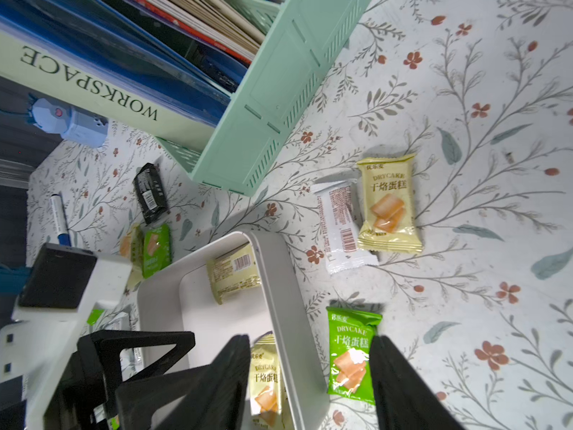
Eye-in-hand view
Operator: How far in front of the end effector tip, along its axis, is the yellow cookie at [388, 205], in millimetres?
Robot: roughly 135mm
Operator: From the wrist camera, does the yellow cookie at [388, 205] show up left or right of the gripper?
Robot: right
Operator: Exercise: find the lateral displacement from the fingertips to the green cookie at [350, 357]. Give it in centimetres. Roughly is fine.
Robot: right by 3cm
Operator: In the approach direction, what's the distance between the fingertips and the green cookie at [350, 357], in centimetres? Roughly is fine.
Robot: roughly 8cm
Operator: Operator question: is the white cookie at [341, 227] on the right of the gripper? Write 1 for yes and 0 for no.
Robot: 1
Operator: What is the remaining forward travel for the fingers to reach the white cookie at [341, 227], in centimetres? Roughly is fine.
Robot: roughly 14cm
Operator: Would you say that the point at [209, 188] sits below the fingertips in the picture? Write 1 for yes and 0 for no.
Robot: 0
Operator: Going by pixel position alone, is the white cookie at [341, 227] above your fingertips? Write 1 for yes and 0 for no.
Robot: 1
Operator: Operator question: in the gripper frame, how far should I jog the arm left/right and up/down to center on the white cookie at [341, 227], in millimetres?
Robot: right by 28mm, down by 32mm
